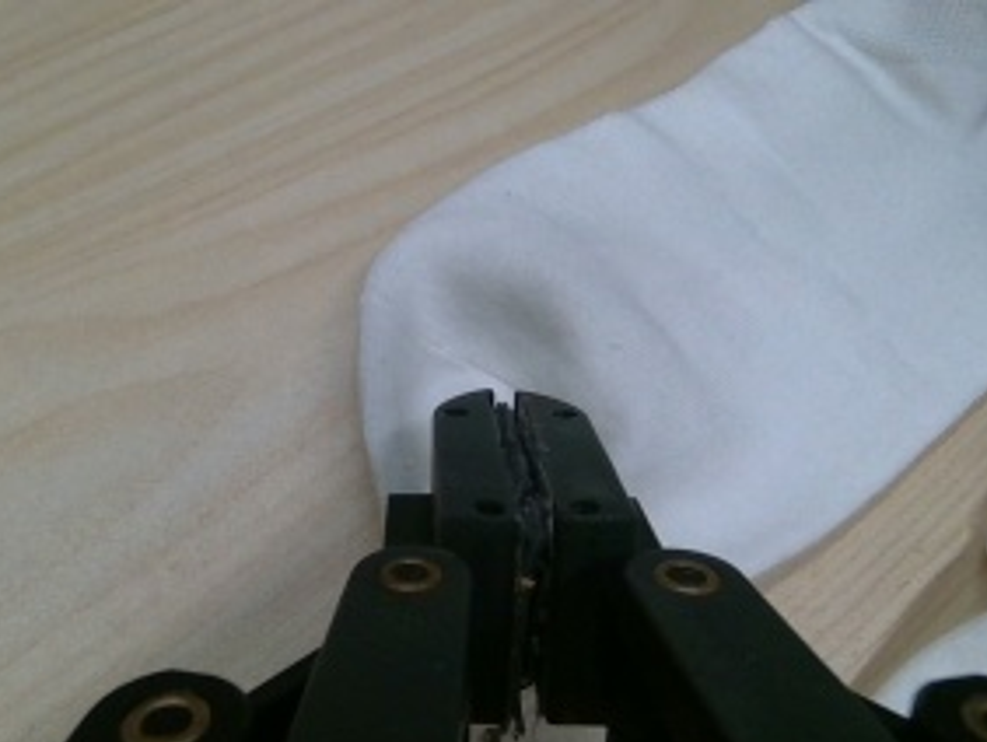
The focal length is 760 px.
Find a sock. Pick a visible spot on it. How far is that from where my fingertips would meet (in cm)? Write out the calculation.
Where the fingertips would meet: pixel (506, 470), depth ≈ 11.4 cm
Sock: pixel (764, 271), depth ≈ 12.8 cm
Forward = object depth - fingertip depth = 12.8 - 11.4 = 1.4 cm
Right of the fingertips ≈ 4.5 cm
Down from the fingertips ≈ -3.3 cm
Distance = √(forward² + right² + down²) = √(1.4² + 4.5² + (-3.3)²) = 5.8 cm
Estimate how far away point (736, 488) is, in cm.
10.1
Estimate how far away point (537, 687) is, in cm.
8.7
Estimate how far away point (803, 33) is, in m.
0.168
